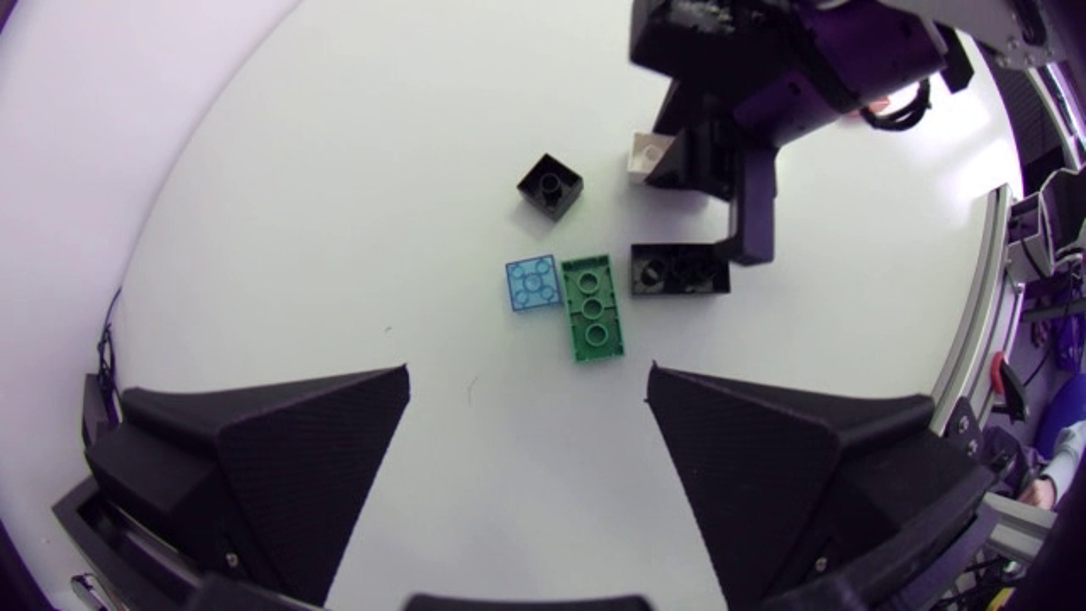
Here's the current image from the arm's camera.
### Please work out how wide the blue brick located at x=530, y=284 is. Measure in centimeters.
about 3.1 cm

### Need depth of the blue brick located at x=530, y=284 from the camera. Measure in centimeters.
about 24.1 cm

